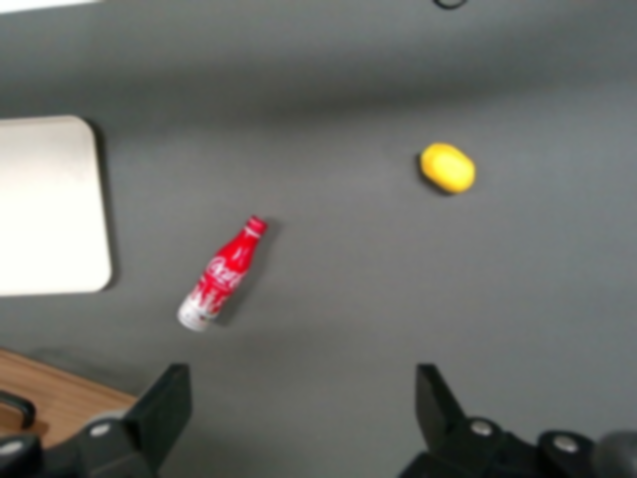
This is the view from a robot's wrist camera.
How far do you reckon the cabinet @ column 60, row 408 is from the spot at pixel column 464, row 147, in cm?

70

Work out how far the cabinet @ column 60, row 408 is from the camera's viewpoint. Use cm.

55

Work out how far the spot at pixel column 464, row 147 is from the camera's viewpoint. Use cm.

56

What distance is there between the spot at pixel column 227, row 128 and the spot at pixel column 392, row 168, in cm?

25

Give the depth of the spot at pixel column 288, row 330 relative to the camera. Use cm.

61

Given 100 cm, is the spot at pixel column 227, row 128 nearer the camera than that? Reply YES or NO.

YES

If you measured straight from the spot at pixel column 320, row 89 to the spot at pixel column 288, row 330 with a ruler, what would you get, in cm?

37

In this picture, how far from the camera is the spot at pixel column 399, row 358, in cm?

61

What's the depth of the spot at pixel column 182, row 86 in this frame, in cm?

56

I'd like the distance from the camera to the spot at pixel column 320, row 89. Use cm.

55

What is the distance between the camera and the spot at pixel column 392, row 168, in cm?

57

